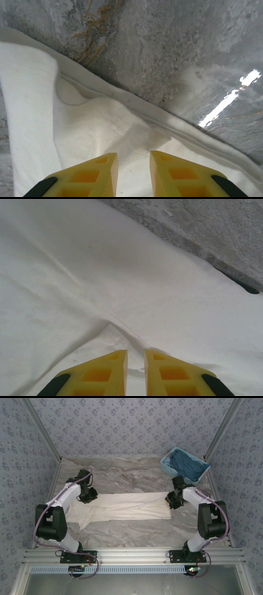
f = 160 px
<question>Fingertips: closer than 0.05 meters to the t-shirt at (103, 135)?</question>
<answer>yes</answer>
